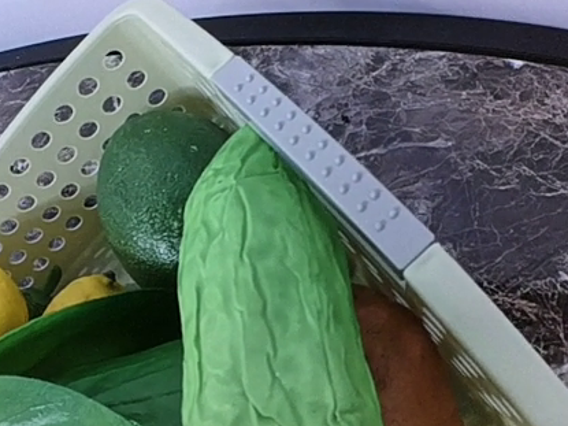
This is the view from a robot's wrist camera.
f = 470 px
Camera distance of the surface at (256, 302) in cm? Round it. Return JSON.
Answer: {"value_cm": 9}
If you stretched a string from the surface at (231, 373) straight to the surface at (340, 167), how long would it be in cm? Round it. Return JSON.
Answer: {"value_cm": 5}
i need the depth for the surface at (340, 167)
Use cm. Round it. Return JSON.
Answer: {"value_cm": 11}
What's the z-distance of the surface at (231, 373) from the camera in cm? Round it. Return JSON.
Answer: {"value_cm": 9}
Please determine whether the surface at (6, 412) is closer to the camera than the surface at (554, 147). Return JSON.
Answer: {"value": true}
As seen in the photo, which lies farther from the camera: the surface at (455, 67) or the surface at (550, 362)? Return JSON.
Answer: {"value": "surface at (455, 67)"}
